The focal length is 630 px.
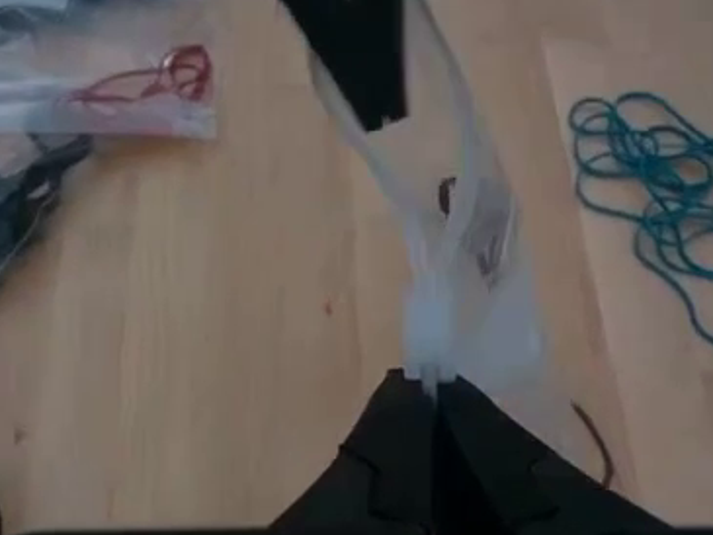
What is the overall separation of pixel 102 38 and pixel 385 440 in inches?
16.98

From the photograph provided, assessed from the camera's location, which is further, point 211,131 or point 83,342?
point 211,131

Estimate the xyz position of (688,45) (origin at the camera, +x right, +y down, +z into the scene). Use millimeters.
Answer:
(211, -141, 399)

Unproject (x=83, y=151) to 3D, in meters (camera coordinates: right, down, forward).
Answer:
(-0.166, -0.070, 0.389)

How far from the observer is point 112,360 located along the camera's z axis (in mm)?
342

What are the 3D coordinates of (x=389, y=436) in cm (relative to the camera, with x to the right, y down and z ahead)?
(0.4, 2.1, 7.7)

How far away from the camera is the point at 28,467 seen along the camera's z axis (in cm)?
32.2

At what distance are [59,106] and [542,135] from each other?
29.5 cm

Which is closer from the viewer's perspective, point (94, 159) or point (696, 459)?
point (696, 459)

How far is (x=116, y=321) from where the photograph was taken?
35.2 centimetres

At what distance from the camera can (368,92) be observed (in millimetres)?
124

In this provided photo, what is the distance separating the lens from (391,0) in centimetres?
11.9

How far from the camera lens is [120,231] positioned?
1.233 feet

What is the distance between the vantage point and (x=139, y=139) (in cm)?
40.3

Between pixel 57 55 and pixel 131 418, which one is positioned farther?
pixel 57 55

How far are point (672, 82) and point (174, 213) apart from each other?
314 mm

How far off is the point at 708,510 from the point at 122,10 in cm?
46.0

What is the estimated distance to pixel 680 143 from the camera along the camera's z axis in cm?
36.7

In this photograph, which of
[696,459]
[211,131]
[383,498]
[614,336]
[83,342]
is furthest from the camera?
[211,131]

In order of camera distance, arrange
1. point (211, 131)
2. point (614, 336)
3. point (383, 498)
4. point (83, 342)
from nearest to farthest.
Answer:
1. point (383, 498)
2. point (614, 336)
3. point (83, 342)
4. point (211, 131)

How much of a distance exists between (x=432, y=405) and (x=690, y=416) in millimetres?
270

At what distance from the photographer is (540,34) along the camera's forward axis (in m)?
0.41

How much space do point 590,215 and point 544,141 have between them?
55 mm
